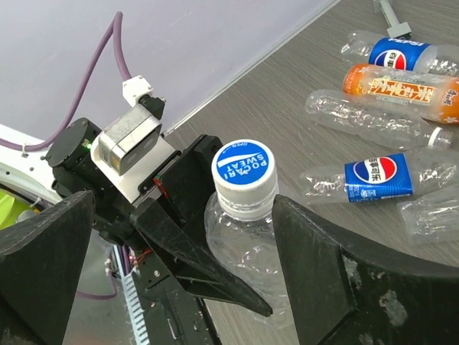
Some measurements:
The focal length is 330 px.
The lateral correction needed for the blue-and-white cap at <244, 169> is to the right.
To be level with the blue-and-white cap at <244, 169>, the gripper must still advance 1.2 cm.
